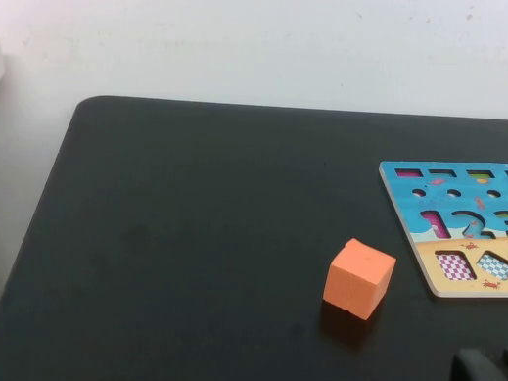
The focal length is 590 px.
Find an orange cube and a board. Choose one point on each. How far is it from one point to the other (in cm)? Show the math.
Orange cube: at (359, 273), depth ≈ 38.1 cm
Board: at (472, 217), depth ≈ 49.8 cm
Gap in the image plane ≈ 11.8 cm
Depth gap = 49.8 − 38.1 = 11.7 cm
Total distance = √(gap in the image plane² + depth gap²) = √(11.8² + 11.7²) = 16.6 cm
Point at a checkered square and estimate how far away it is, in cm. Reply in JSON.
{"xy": [455, 264], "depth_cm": 44.5}
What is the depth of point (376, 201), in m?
0.512
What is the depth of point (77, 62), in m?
0.632
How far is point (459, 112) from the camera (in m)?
0.692
